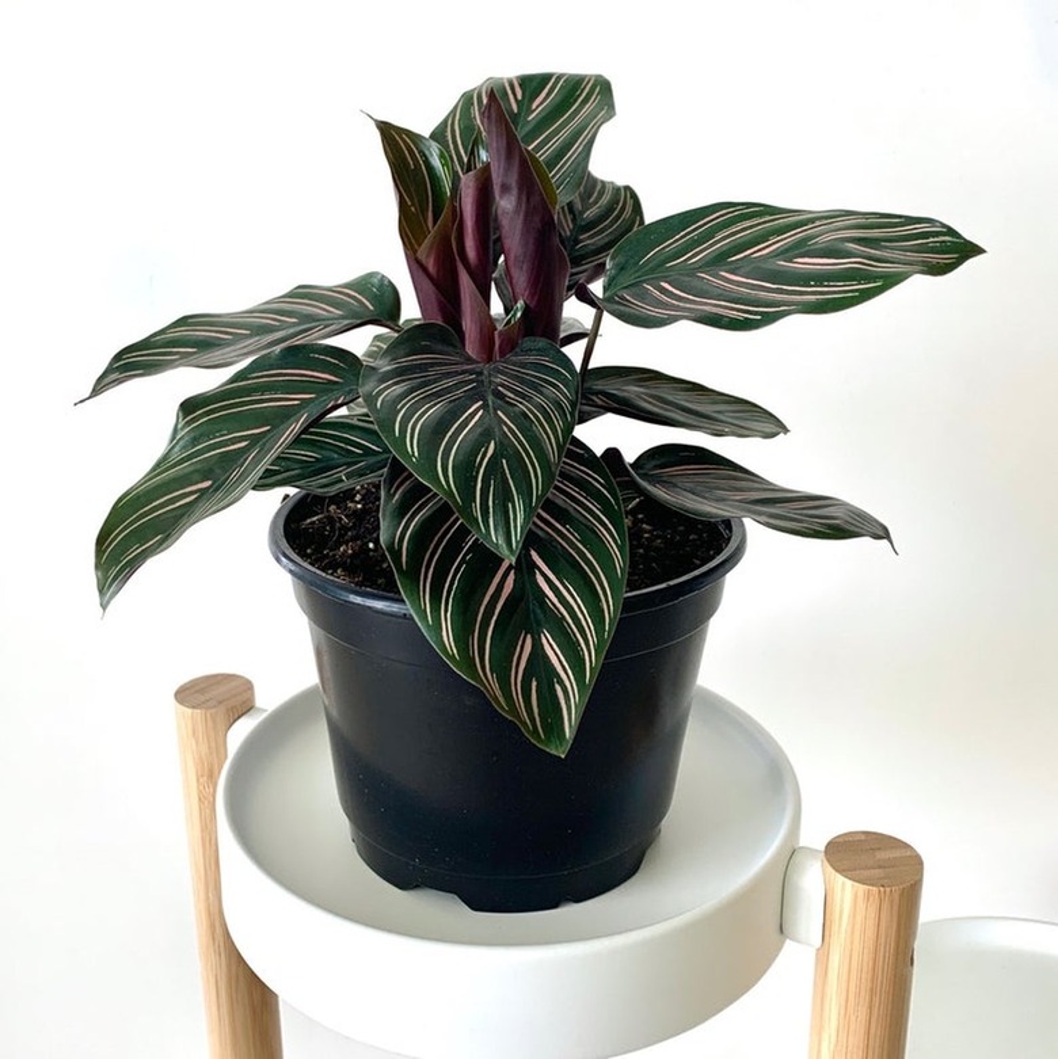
1. What's the real length of the pot rim seen at <399, 604>, longest dimension, in mm? A rough figure will do.
161
2. Q: distance between the pot rim seen at <399, 604> and the white plant stand seen at <529, 957>, in mm? A rough figure will do.
136
